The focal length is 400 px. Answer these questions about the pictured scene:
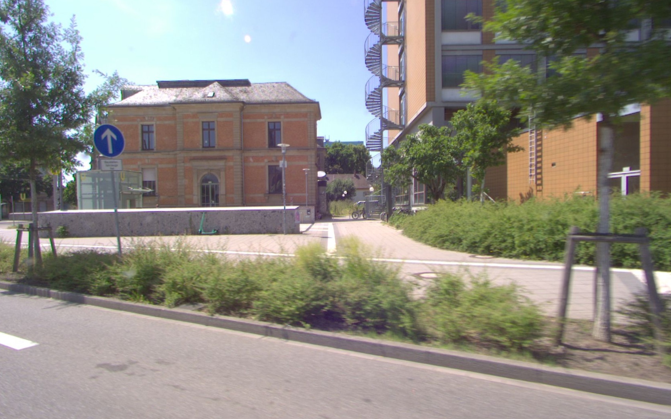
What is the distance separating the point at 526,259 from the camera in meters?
9.61

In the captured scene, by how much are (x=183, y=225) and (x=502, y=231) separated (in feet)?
50.8

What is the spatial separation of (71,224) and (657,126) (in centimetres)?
2680

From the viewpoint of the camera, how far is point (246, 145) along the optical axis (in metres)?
38.1

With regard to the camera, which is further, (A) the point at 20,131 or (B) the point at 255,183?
(B) the point at 255,183

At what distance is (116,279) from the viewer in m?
6.76

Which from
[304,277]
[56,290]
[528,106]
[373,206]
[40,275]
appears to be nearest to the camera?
[528,106]

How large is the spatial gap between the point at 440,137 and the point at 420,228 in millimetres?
10735

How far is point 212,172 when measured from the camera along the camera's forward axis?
37.3 m

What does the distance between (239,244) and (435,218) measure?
24.3 feet

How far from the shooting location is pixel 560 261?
9.27m

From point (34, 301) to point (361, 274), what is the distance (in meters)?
6.01

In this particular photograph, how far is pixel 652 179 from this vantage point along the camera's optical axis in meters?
14.4

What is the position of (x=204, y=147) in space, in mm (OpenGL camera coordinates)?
(-12513, 5708, -37607)

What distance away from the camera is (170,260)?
7409 millimetres

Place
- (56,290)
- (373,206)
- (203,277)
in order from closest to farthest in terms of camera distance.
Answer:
(203,277) < (56,290) < (373,206)

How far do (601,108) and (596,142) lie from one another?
609 inches

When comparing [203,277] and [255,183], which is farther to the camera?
[255,183]

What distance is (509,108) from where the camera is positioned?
460cm

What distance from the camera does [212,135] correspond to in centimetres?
4337

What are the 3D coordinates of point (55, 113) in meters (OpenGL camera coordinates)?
(-6.82, 2.25, -9.52)

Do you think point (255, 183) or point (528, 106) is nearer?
point (528, 106)

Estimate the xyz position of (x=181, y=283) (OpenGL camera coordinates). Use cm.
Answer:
(-242, -113, -615)
